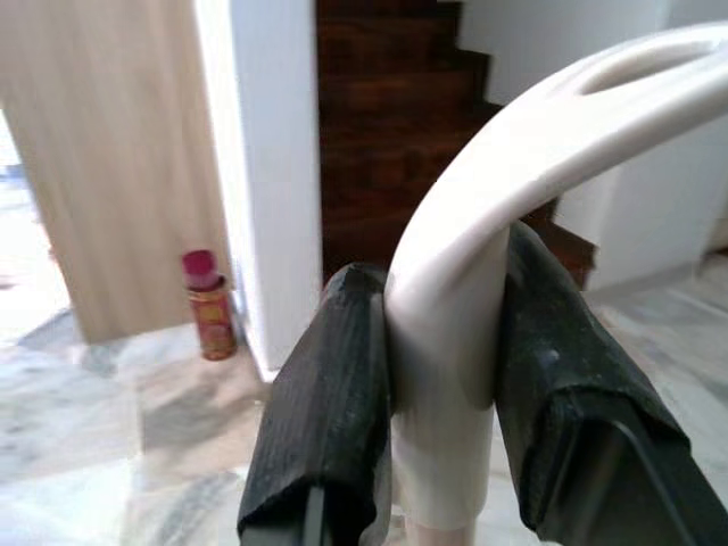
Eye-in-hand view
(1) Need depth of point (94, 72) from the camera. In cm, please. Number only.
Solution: 100.0
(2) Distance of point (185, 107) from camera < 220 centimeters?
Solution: Yes
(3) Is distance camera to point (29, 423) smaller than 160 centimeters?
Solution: Yes
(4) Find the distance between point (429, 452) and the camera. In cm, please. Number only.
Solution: 8.9
